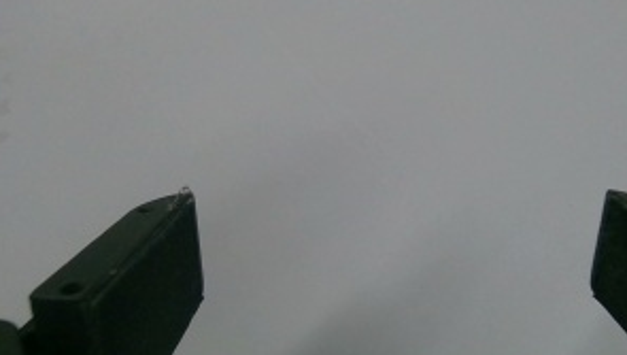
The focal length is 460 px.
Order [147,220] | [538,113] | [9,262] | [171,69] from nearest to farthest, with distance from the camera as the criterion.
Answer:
[147,220]
[9,262]
[538,113]
[171,69]

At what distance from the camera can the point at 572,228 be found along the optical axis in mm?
159

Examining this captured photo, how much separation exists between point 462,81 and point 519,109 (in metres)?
0.030

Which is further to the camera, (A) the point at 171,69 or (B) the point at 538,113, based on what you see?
(A) the point at 171,69

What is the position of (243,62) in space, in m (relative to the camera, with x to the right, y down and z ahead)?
(-0.035, -0.058, 0.235)

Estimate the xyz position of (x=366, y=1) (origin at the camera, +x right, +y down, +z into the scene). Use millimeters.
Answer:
(31, -102, 265)

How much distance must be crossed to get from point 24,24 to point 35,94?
7.0 cm

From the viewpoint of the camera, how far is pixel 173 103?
0.722 feet

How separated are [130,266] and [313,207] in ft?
0.347

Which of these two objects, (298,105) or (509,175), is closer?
(509,175)

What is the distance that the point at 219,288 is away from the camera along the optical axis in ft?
0.515

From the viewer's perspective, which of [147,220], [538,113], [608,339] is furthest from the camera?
[538,113]

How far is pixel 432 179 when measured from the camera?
17.8cm

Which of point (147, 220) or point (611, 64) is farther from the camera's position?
point (611, 64)

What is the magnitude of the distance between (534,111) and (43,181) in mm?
210

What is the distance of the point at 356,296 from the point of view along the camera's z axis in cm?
15.0

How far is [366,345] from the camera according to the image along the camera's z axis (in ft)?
0.459

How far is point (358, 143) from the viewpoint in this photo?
0.194 metres

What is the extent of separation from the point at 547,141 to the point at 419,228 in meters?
0.071

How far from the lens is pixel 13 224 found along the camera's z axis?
0.597 feet

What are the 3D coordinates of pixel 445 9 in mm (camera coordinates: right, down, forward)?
(74, -94, 253)

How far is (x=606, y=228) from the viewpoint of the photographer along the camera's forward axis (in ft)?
0.287

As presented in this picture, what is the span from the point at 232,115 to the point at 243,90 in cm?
1.7
